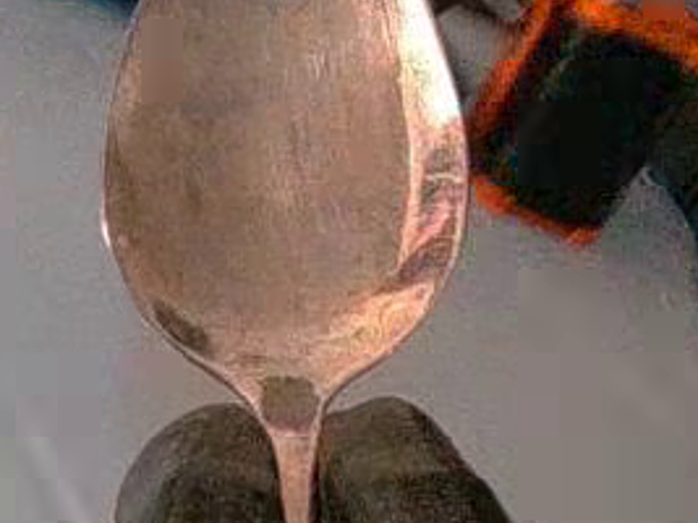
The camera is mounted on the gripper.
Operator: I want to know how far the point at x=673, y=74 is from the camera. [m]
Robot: 0.413 metres
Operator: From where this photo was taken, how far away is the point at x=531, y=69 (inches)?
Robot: 16.8 inches
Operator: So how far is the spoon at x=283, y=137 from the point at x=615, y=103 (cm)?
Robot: 31.8 centimetres
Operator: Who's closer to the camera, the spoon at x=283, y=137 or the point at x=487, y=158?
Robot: the spoon at x=283, y=137
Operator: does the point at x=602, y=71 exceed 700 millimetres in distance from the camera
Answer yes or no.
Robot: no
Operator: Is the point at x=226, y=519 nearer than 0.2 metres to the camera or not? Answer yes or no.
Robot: yes
